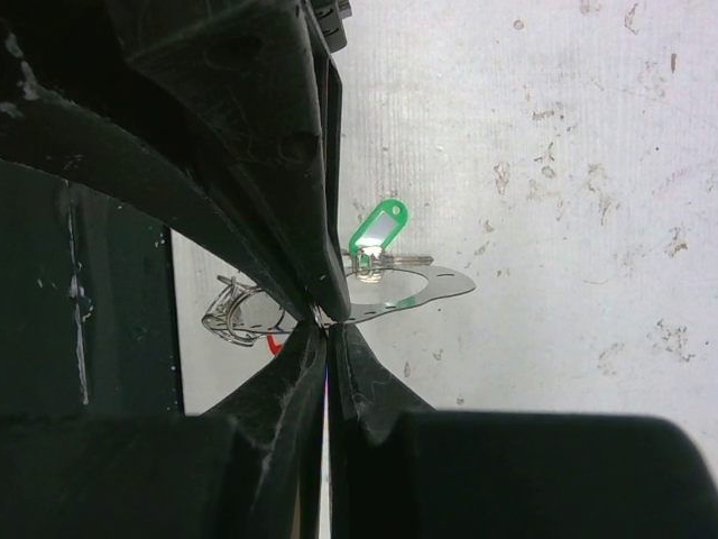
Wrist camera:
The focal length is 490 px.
How far do you reckon the green tag near (378,228) is from the point at (173,325)? If something is missing from the image, reply "unknown".

0.156 meters

At what distance from the camera does the point at (436,514) appear?

0.030 meters

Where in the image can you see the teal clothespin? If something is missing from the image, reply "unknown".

unknown

Which one is more distant from the lens: the point at (208,398) or the point at (298,225)?

The point at (208,398)

